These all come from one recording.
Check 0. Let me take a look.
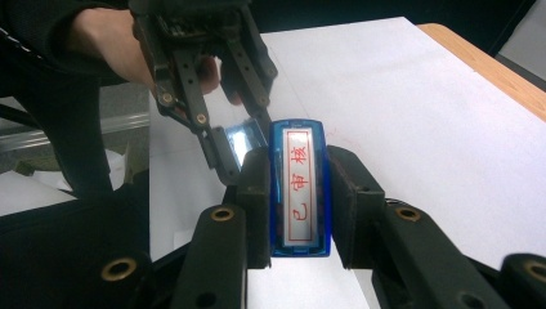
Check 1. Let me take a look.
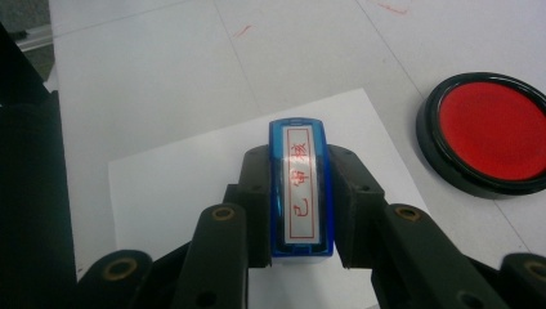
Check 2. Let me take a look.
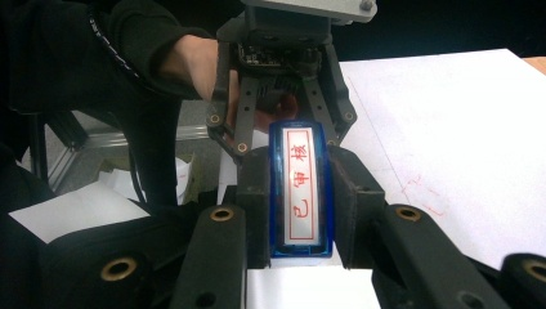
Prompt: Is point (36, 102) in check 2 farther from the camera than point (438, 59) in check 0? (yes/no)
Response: no

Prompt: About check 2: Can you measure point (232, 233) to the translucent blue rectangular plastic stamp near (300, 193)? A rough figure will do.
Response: 3 centimeters

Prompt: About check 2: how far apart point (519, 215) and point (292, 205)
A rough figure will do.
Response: 30 centimeters

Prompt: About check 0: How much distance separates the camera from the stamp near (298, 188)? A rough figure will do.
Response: 9 centimeters

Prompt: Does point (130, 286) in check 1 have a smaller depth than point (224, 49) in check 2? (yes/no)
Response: yes

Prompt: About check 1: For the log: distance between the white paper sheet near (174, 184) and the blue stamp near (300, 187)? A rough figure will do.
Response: 8 centimeters

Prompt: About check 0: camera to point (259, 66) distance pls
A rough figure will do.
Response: 19 centimeters

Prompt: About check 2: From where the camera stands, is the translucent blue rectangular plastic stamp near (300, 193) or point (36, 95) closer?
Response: the translucent blue rectangular plastic stamp near (300, 193)

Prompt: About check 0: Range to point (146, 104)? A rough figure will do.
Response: 137 centimeters

